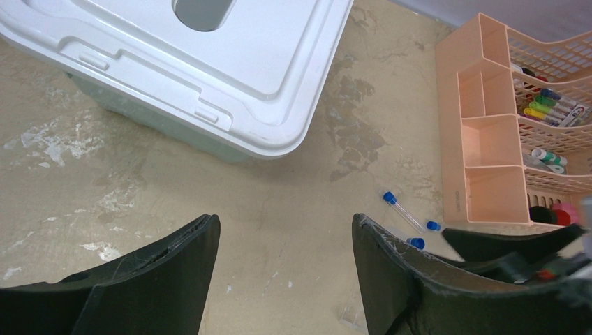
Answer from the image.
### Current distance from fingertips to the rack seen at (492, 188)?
The rack seen at (492, 188) sits 442 mm from the gripper's fingertips.

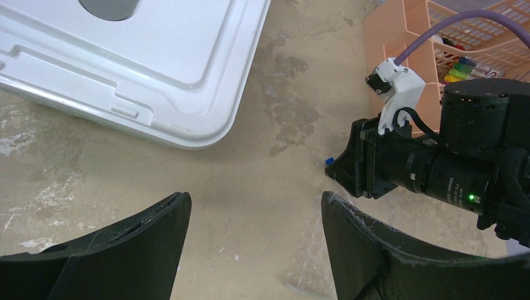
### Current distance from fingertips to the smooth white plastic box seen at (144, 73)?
The smooth white plastic box seen at (144, 73) sits 116 mm from the gripper's fingertips.

